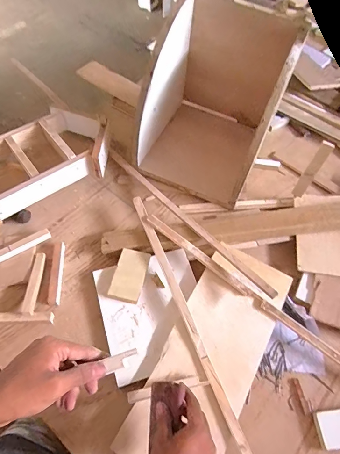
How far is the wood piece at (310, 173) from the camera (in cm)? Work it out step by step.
Edges: (330, 142), (294, 198)
Real size ~ 15.6 cm
Size in the image = sqrt((330 - 294)**2 + (198 - 142)**2) = 67 px
Focal length ~ 320 px
Depth = focal length * real size / size in the image = 320 * 15.6 / 67 = 74.5 cm
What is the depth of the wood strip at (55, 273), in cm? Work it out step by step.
Edges: (59, 241), (53, 306)
Real size ~ 13.6 cm
Size in the image = sqrt((59 - 53)**2 + (306 - 241)**2) = 65 px
Depth = focal length * real size / size in the image = 320 * 13.6 / 65 = 67.0 cm
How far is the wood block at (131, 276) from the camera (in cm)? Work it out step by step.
Edges: (138, 251), (121, 301)
Real size ~ 10.9 cm
Size in the image = sqrt((138 - 121)**2 + (301 - 251)**2) = 53 px
Depth = focal length * real size / size in the image = 320 * 10.9 / 53 = 65.8 cm
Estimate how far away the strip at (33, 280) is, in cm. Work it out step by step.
Edges: (41, 252), (25, 314)
Real size ~ 13.1 cm
Size in the image = sqrt((41 - 25)**2 + (314 - 252)**2) = 64 px
Depth = focal length * real size / size in the image = 320 * 13.1 / 64 = 65.5 cm
